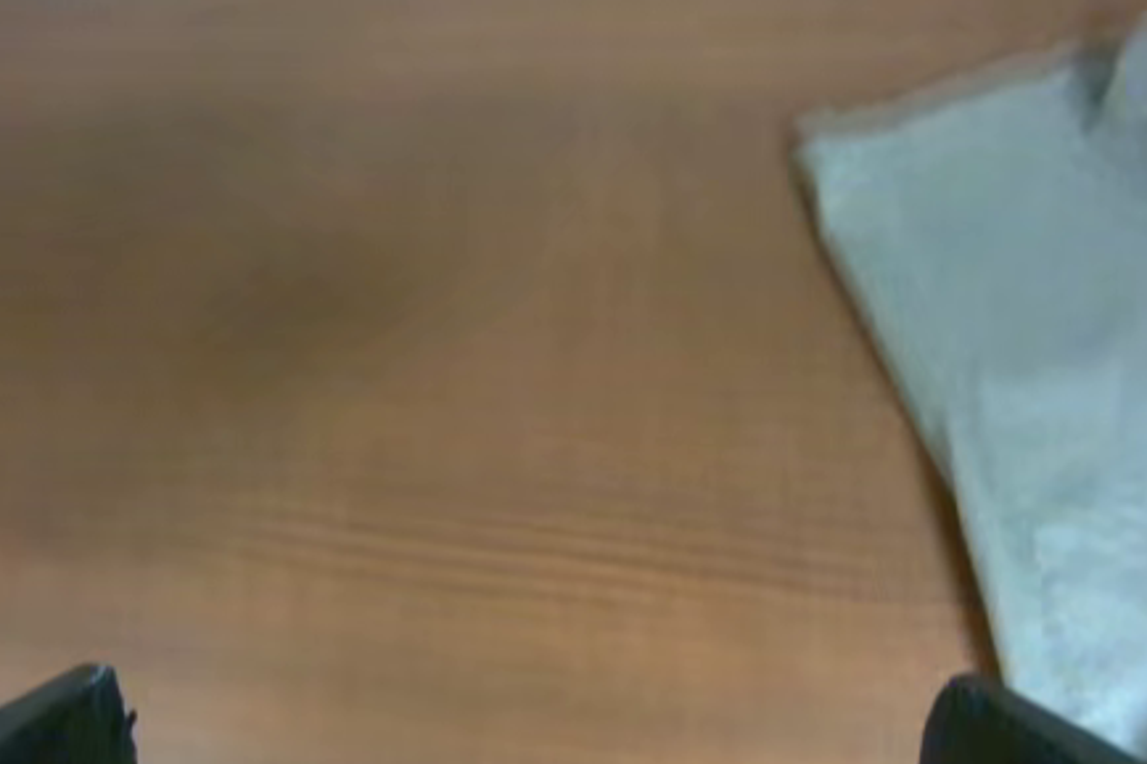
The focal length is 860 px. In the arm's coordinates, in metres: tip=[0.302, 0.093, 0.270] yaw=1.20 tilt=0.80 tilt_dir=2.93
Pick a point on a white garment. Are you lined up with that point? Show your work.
White garment: pixel (1100, 218)
Spot straight below the gripper: (637, 719)
Offset right in the picture ≈ 0.219 m
Offset up in the picture ≈ 0.216 m
Picture right, in the arm's axes = (cos(yaw), sin(yaw)) = (cos(1.20), sin(1.20)) = (0.362, 0.932)
Picture up, in the arm's axes = (-sin(yaw), cos(yaw)) = (-0.932, 0.362)
Move = offset right × picture right + offset up × picture up = 0.219 × (0.362, 0.932) + 0.216 × (-0.932, 0.362) = (-0.122, 0.282) m
Target = tip + move = (0.302, 0.093) + (-0.122, 0.282) = (0.180, 0.375) m
Length of the move = √((-0.122)² + 0.282²) = 0.307 m
Lined up (within 0.02 m)? 0.307 ≥ 0.02, so no
